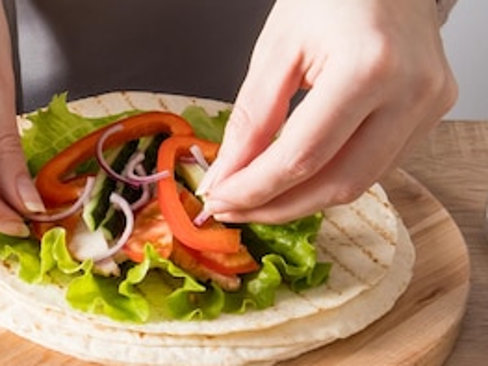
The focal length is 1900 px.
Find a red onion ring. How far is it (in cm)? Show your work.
Position in the image: (112, 169)
Edge pixels: (99, 140), (151, 183)
Size in pixels = √((151 − 99)² + (183 − 140)²) = 67 px
Real size ≈ 3.5 cm
Distance = focal length × real size / size in pixels = 1900 × 3.5 / 67 = 99.3 cm
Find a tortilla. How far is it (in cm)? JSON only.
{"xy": [195, 342], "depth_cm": 91.6}
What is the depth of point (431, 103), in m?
0.873
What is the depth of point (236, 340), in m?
0.917
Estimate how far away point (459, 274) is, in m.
0.972
